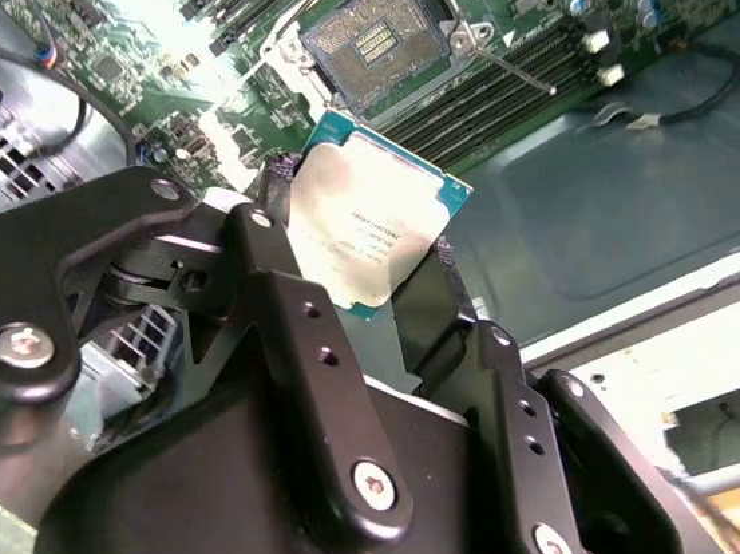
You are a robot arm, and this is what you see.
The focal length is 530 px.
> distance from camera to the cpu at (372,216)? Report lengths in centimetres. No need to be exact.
14 cm.
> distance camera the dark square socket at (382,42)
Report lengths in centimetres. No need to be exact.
27 cm.
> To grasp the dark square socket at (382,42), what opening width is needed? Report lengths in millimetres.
58 mm.
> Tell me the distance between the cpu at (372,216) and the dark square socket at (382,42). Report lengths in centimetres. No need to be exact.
16 cm.
